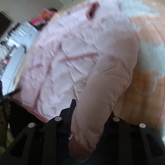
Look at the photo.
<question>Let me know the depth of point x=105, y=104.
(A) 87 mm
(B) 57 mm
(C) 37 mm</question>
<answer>A</answer>
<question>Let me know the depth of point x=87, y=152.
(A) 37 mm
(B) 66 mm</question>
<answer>B</answer>
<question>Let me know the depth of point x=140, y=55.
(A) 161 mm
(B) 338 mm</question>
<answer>A</answer>
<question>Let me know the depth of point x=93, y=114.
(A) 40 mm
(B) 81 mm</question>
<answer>B</answer>
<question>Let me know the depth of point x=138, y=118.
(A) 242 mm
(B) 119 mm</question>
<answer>B</answer>
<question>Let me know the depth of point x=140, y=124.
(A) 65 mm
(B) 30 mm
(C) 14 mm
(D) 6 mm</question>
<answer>A</answer>
